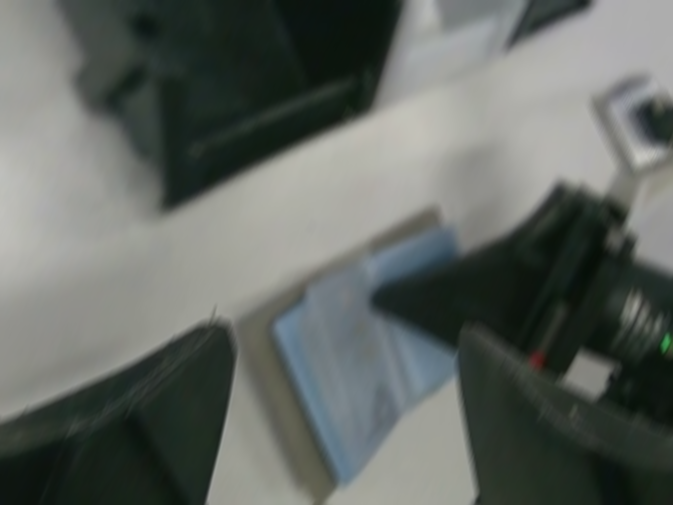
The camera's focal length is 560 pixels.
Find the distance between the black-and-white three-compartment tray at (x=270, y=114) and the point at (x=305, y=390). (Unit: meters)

0.139 m

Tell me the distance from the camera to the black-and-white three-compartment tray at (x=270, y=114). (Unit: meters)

0.235 m

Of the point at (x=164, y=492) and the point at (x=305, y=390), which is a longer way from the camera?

The point at (x=305, y=390)

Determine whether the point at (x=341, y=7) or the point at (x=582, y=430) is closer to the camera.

The point at (x=582, y=430)

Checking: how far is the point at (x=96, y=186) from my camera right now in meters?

0.238 m

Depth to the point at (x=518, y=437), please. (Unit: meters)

0.086 m

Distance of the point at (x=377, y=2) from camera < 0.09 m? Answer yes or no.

No

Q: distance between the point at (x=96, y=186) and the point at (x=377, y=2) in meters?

0.139 m

